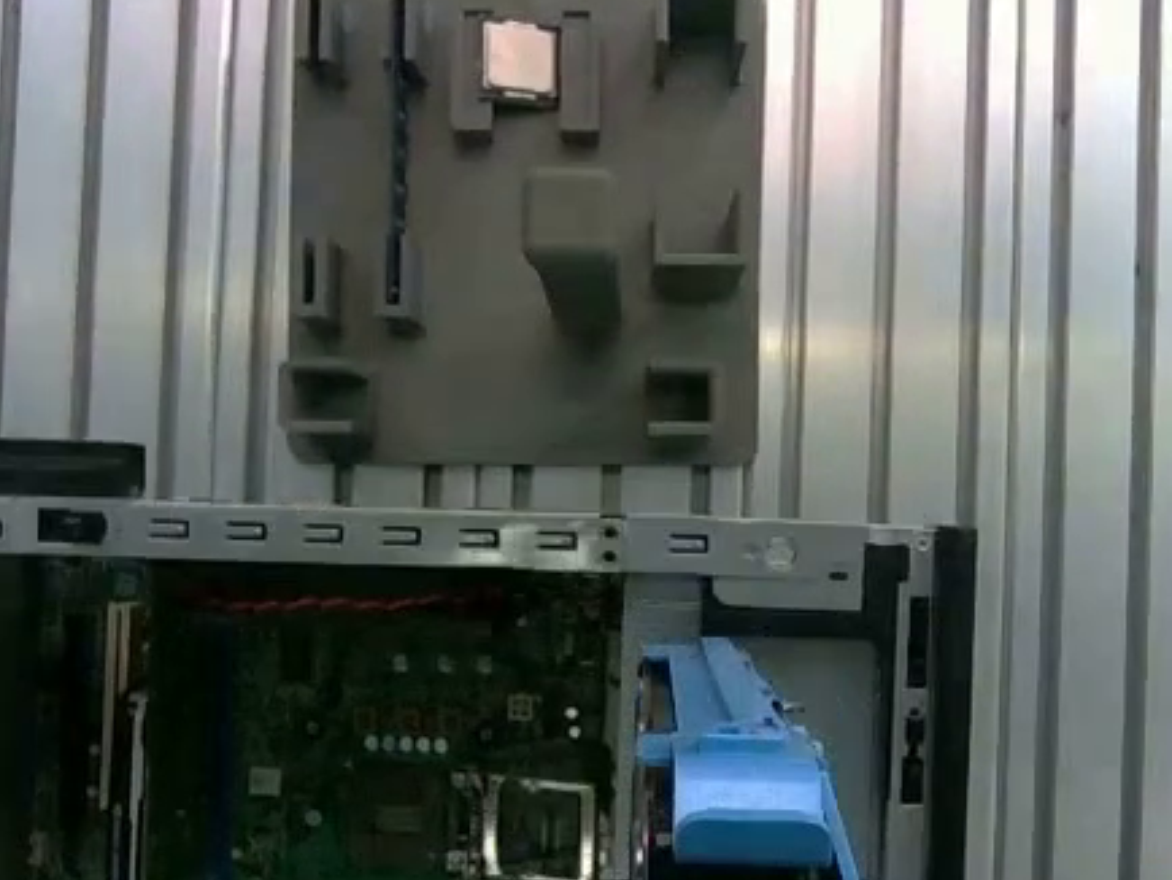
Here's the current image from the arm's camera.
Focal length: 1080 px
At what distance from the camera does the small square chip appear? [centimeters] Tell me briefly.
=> Close to 46.7 cm.
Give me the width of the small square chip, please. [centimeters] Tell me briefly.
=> It measures about 3.2 cm.
